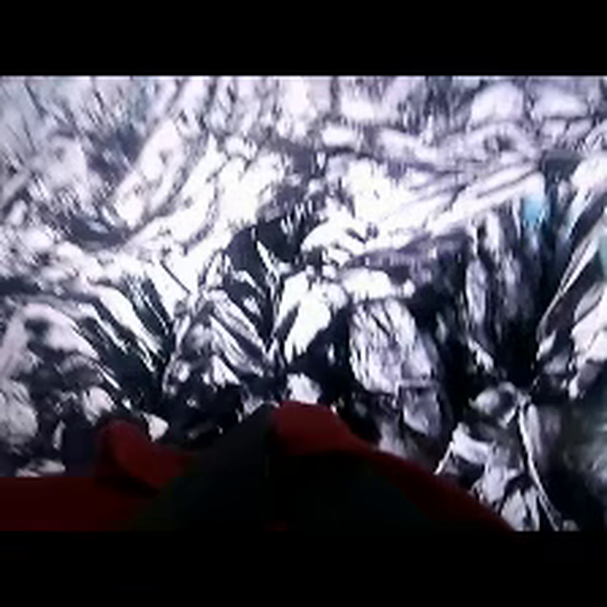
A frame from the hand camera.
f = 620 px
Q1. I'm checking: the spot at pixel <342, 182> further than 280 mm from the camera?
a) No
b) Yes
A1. b)

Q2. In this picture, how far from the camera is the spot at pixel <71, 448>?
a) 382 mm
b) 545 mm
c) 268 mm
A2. b)

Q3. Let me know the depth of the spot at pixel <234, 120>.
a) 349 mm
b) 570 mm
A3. b)

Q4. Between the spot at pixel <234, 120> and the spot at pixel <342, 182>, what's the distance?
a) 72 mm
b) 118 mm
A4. b)

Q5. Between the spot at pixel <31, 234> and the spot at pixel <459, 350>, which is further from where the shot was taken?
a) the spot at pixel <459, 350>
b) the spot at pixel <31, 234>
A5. b)

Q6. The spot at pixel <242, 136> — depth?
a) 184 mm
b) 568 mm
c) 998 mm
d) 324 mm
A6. b)

